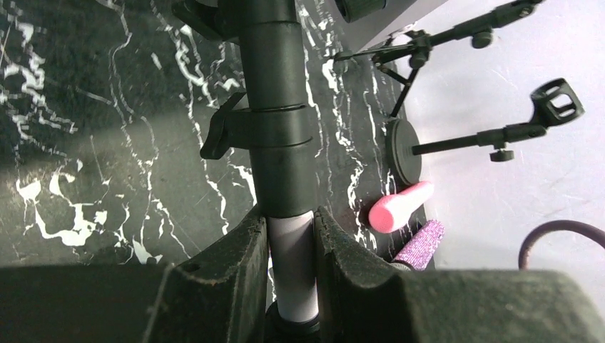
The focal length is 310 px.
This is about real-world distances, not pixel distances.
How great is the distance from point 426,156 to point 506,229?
18.7 cm

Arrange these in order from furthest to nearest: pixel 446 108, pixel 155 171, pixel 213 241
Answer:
1. pixel 446 108
2. pixel 213 241
3. pixel 155 171

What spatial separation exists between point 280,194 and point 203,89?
15.3 cm

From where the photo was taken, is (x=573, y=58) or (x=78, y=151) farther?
(x=573, y=58)

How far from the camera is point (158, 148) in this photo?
0.20m

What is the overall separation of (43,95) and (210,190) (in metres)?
0.11

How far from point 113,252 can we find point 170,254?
0.113ft

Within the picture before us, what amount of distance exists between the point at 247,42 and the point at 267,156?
1.53 inches

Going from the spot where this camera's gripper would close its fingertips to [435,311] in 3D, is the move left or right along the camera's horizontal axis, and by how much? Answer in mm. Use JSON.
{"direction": "right", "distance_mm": 16}

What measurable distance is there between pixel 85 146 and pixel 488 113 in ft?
1.90

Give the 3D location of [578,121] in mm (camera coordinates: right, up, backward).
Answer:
(423, 80, -457)

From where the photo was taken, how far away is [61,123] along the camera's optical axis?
16.2 centimetres

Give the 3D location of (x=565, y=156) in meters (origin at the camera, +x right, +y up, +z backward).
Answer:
(0.418, 0.029, -0.474)

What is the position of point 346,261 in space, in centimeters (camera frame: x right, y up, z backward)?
(1.3, -2.3, -8.0)

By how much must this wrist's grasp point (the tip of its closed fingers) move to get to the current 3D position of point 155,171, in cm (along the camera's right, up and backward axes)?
(-8.8, 2.0, -4.8)

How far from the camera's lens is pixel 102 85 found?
179 mm

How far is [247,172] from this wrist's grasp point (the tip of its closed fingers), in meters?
0.12

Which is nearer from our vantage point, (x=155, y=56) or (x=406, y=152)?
(x=155, y=56)

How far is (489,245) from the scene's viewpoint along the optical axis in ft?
1.85

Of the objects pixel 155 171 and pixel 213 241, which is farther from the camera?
pixel 213 241

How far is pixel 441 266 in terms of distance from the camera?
2.054ft

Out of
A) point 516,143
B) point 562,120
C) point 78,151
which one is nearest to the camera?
point 78,151

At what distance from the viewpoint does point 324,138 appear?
35.1cm

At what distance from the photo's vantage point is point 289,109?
0.11 m

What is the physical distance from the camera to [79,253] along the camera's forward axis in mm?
161

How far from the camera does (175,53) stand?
8.58 inches

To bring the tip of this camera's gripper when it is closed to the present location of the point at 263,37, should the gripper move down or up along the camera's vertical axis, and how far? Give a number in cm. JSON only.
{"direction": "up", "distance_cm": 6.2}
